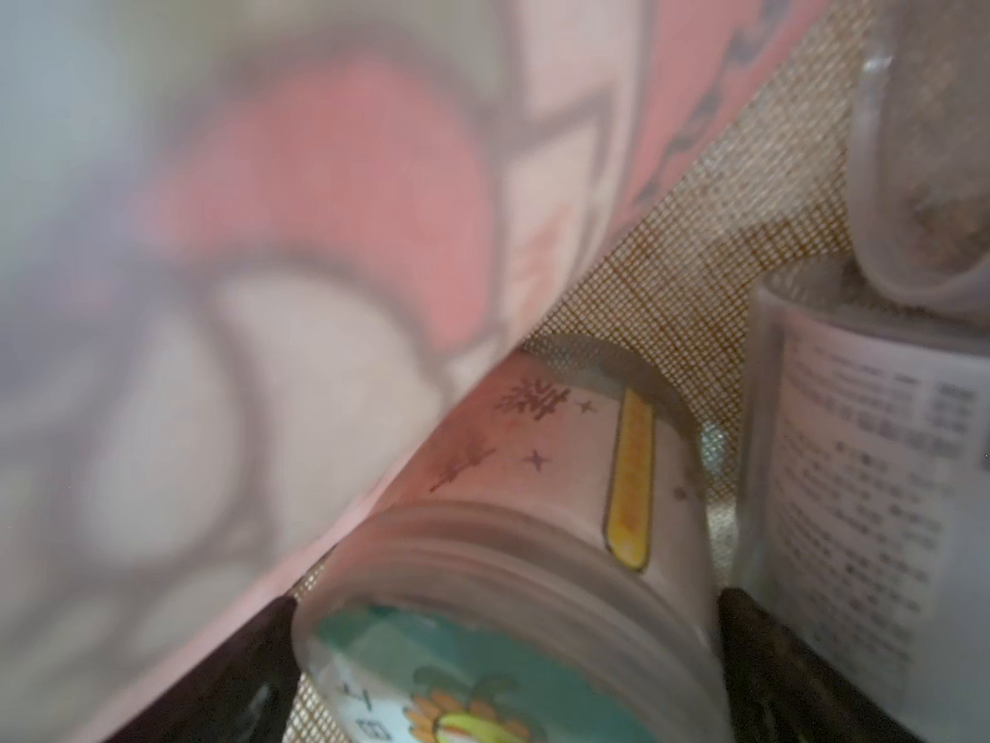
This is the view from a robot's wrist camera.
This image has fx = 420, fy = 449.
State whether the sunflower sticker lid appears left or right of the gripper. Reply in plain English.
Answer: Left, that's it.
